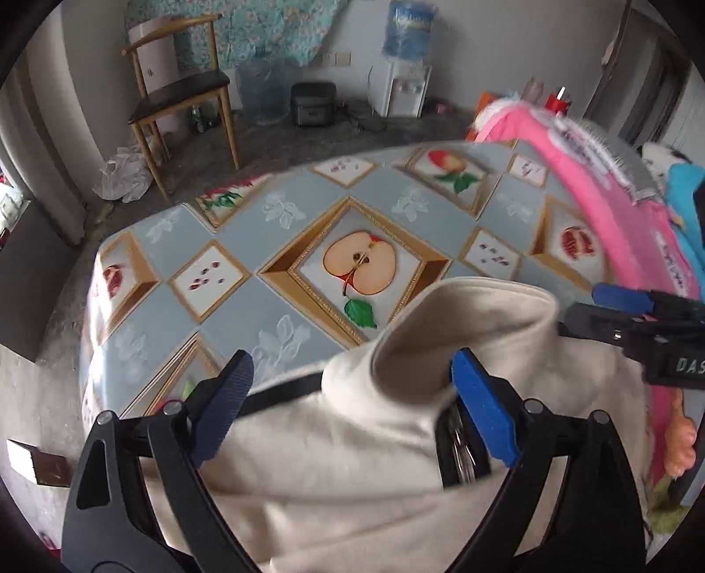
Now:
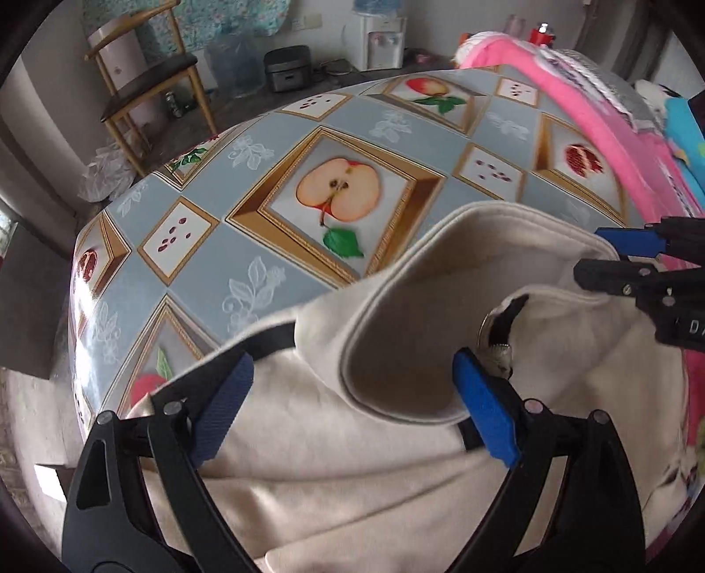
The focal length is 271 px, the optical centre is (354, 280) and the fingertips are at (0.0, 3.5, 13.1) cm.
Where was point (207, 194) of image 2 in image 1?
[240, 243]
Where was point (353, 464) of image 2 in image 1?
[352, 491]
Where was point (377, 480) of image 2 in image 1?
[370, 505]
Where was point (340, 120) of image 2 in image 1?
[366, 191]
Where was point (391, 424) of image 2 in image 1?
[386, 463]
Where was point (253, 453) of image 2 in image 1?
[270, 477]
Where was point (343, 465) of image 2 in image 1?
[344, 491]
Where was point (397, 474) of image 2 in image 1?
[386, 503]
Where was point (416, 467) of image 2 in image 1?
[401, 498]
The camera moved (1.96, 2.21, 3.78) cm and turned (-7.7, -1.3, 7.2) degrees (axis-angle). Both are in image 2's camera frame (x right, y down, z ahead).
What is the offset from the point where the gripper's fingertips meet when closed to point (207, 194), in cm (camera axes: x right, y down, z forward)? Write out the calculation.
Match in image 1: (240, 243)
Lens distortion: too large to triangulate
Depth ≈ 21.0 cm
Right of the camera ≈ -13.3 cm
Down from the camera ≈ -7.8 cm
Offset = (right, down, depth) - fingertips = (-13.3, -7.8, 21.0) - (0.0, 3.5, 13.1) = (-13.3, -11.3, 7.9) cm
Is that point where the fingertips would close? no
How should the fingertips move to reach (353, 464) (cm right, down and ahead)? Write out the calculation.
Match in image 1: (352, 491)
Lens distortion: too large to triangulate
Depth ≈ 12.0 cm
Right of the camera ≈ 0.0 cm
Down from the camera ≈ 9.8 cm
Offset = (right, down, depth) - fingertips = (0.0, 9.8, 12.0) - (0.0, 3.5, 13.1) = (0.0, 6.3, -1.1) cm
Is that point where the fingertips would close? no
